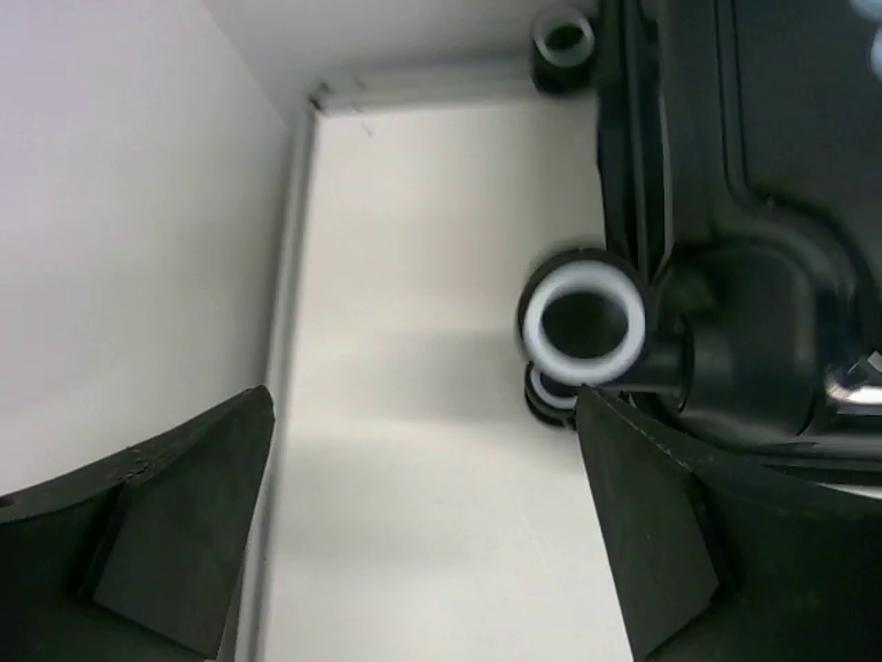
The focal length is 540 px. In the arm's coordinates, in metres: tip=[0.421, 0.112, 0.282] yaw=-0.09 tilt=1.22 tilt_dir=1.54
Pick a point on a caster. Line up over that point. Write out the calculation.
Caster: pixel (543, 407)
Going straight down, the gripper lands at: (500, 476)
Gap right in the image ≈ 0.035 m
Gap up in the image ≈ 0.046 m
Image right, in the arm's axes = (cos(yaw), sin(yaw)) = (cos(-0.09), sin(-0.09)) = (0.996, -0.090)
Image up, in the arm's axes = (-sin(yaw), cos(yaw)) = (0.090, 0.996)
Move = gap right · image right + gap up · image up = 0.035 · (0.996, -0.090) + 0.046 · (0.090, 0.996) = (0.039, 0.043) m
Target = tip + move = (0.421, 0.112) + (0.039, 0.043) = (0.460, 0.155) m
Length of the move = √(0.039² + 0.043²) = 0.058 m
Lined up before moving (within 0.02 m)? 0.058 ≥ 0.02, so no
